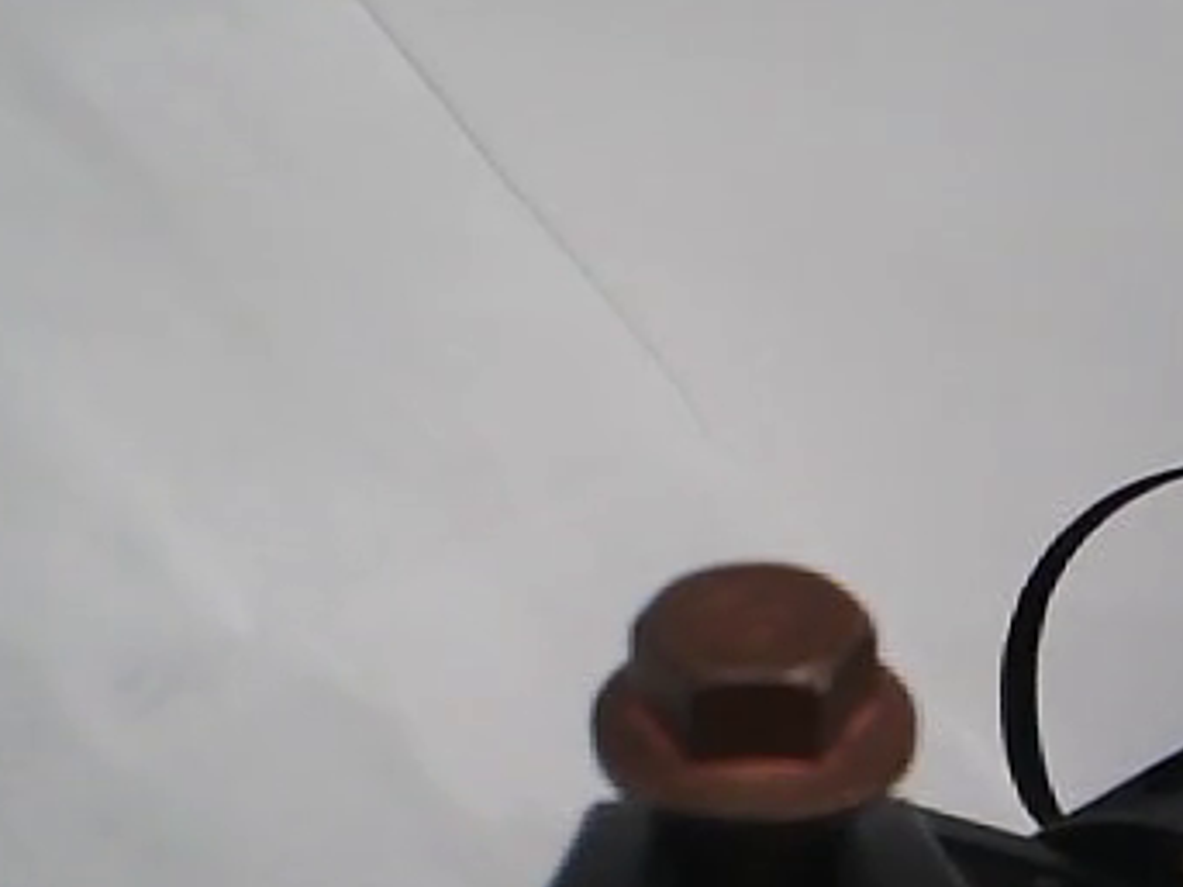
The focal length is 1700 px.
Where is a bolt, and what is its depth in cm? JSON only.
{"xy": [757, 705], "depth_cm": 9.9}
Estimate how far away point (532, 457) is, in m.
0.645
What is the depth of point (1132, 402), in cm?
73.0
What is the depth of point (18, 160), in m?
0.524
